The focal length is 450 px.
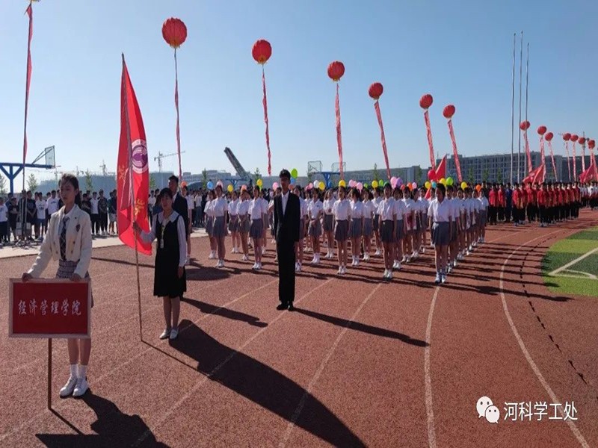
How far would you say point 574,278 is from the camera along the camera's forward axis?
9930 mm

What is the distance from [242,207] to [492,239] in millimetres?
10830

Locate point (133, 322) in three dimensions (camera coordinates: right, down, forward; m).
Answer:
(-2.54, 1.52, 6.86)

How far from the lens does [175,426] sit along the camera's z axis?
3793mm

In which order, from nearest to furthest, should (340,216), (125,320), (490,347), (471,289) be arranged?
(490,347)
(125,320)
(471,289)
(340,216)

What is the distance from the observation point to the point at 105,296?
8656mm

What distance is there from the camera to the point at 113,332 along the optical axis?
638 cm

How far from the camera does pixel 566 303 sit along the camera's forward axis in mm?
7770

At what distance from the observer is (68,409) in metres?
4.11

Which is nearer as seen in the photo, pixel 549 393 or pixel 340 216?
pixel 549 393

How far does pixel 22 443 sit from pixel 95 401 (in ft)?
2.55

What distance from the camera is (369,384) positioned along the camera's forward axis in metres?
4.58

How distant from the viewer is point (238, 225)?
13508mm

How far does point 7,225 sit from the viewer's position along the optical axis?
18.0 meters

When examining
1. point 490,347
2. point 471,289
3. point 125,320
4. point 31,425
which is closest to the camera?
point 31,425

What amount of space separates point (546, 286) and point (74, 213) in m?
8.85

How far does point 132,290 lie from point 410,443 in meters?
7.09

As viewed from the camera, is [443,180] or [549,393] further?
[443,180]

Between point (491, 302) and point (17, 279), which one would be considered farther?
point (491, 302)

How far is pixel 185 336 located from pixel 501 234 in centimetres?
1721

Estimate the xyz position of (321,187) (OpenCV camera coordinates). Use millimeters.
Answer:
(821, -1305, 16062)

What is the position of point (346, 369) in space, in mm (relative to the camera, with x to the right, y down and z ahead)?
(530, 1630, 4977)

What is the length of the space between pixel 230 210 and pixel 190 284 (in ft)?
13.1
